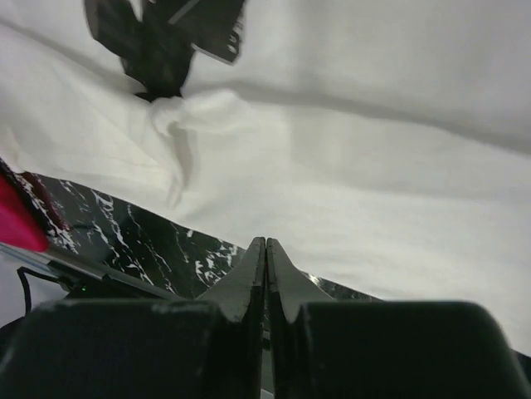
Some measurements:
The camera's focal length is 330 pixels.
Image question: is the magenta-pink cloth at (x=21, y=232) up or down from the white fabric at (x=362, y=139)?
1) up 2) down
Answer: 2)
Moving the white fabric at (x=362, y=139) toward the magenta-pink cloth at (x=21, y=232): is that a move to the left or to the right in this view?
1) left 2) right
Answer: 1)
If the robot picked up the white fabric at (x=362, y=139) and carried it to the magenta-pink cloth at (x=21, y=232), would that object end up farther from the camera or closer to it than where it started?
1) farther 2) closer
Answer: 1)
